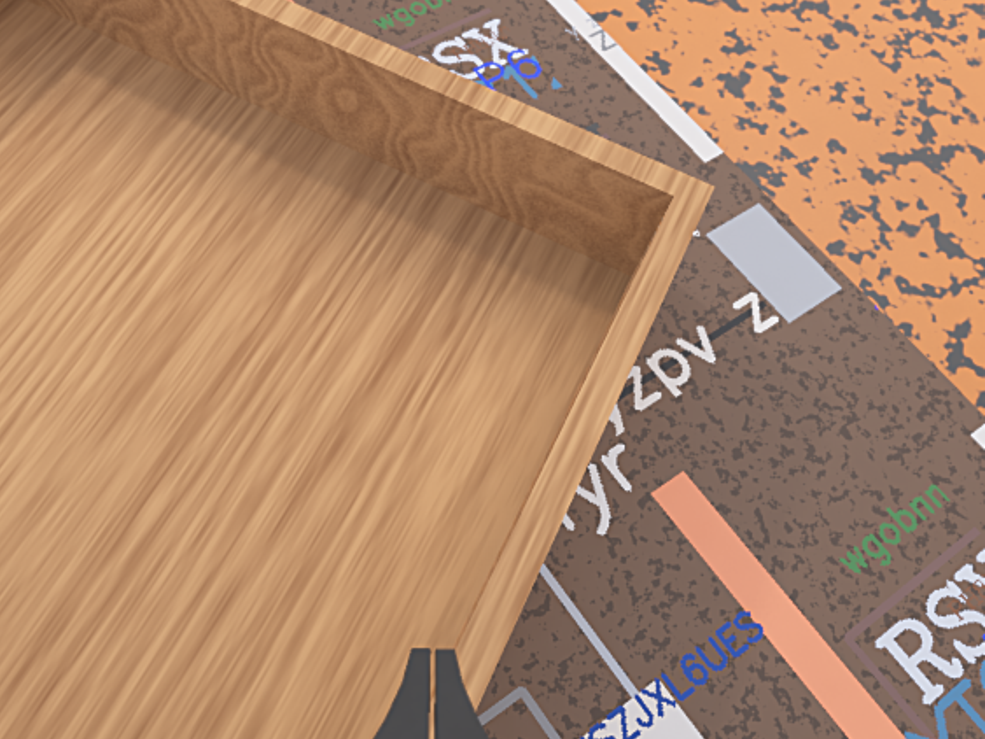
<question>Lateral shift needed to align the end effector with the tray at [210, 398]? Reply in plain English.</question>
<answer>My estimate is 5.5 cm to the left.</answer>
<question>Give me the fingertip distance to the surface at [653, 584]. Reply in plain English.</question>
<answer>Approximately 8.9 cm.</answer>
<question>Estimate the sideways and vertical offset of the surface at [814, 140] from the gripper's line of sight. Reply in plain English.</question>
<answer>11.6 cm to the right and 6.8 cm up, then it's aligned.</answer>
<question>Please tell me the depth of the tray as seen from the camera. Reply in plain English.</question>
<answer>That's 21.0 cm.</answer>
